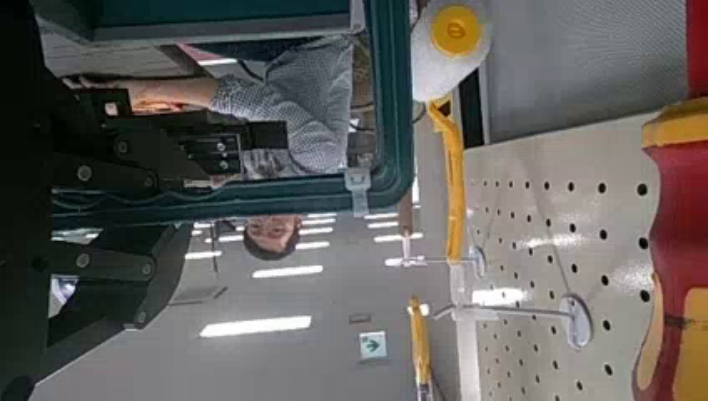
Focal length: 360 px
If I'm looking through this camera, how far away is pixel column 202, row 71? 88.2 centimeters
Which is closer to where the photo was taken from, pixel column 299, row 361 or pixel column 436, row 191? pixel column 436, row 191
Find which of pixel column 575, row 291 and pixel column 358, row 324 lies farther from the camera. pixel column 358, row 324
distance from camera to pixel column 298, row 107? 102.3 centimeters
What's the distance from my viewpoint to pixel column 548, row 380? 30.2 centimeters
